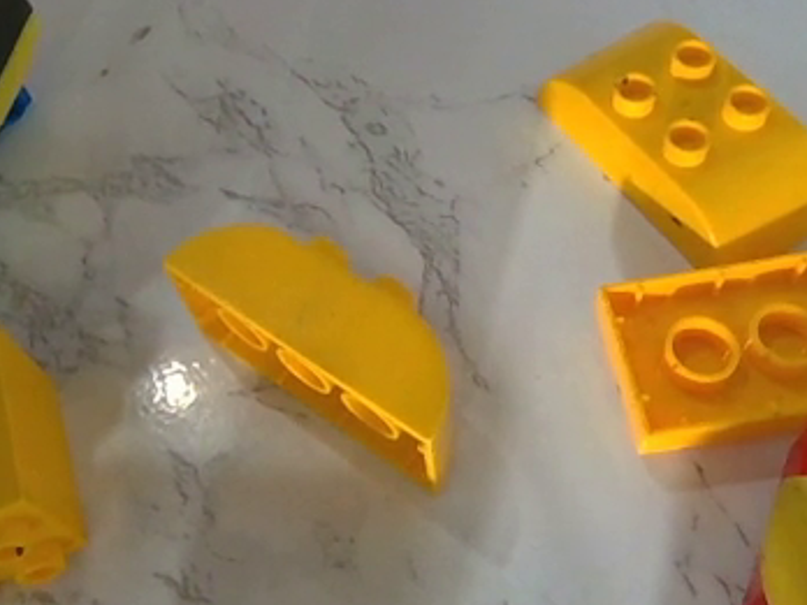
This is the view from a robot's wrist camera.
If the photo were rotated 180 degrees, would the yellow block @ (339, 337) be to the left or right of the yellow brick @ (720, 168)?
right
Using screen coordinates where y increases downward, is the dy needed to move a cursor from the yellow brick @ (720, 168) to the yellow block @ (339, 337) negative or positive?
positive
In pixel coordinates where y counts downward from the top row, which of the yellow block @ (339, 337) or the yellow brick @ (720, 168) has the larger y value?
the yellow block
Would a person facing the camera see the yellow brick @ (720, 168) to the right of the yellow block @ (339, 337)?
no
